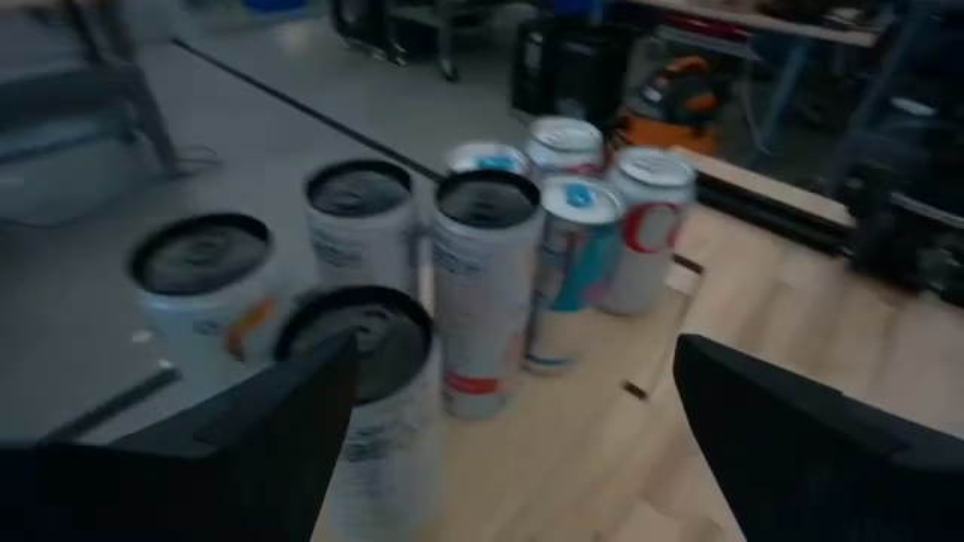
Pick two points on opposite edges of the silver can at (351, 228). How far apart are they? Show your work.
Real span ≈ 5.1 cm
Edges: (309, 228), (416, 228)
Apparent span = 416 - 309 = 107 px
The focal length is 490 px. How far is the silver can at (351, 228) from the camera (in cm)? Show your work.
Distance = focal length · real span / apparent span = 490 · 5.1 / 107 = 23.4 cm
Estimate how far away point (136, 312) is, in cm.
166.1
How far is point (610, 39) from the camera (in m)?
2.868
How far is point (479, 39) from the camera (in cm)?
422.1
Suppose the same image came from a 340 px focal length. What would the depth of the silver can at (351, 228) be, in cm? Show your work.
Distance = focal length · real span / apparent span = 340 · 5.1 / 107 = 16.2 cm
